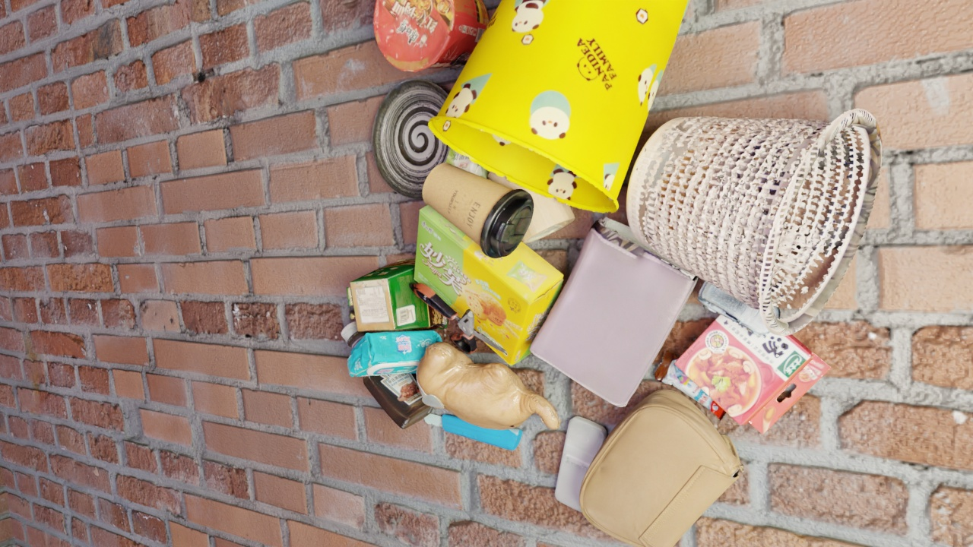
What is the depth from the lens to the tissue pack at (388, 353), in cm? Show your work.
Edges: (353, 345), (440, 341)
Physical span parallel to the image plane ≈ 13.3 cm
Apparent span = √((440 - 353)² + (345 - 341)²) = 87 px
Focal length ≈ 700 px
Distance from the camera = focal length · physical span / apparent span = 700 · 13.3 / 87 = 107.0 cm
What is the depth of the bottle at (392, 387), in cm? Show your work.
Edges: (345, 325), (419, 420)
Physical span parallel to the image plane ≈ 19.5 cm
Apparent span = √((419 - 345)² + (420 - 325)²) = 120 px
Distance from the camera = focal length · physical span / apparent span = 700 · 19.5 / 120 = 113.8 cm
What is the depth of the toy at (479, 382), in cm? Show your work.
Edges: (418, 366), (560, 423)
Physical span parallel to the image plane ≈ 22.1 cm
Apparent span = √((560 - 418)² + (423 - 366)²) = 153 px
Distance from the camera = focal length · physical span / apparent span = 700 · 22.1 / 153 = 101.1 cm
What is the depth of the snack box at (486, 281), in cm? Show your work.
Edges: (419, 214), (546, 316)
Physical span parallel to the image plane ≈ 22.5 cm
Apparent span = √((546 - 419)² + (316 - 214)²) = 163 px
Distance from the camera = focal length · physical span / apparent span = 700 · 22.5 / 163 = 96.6 cm
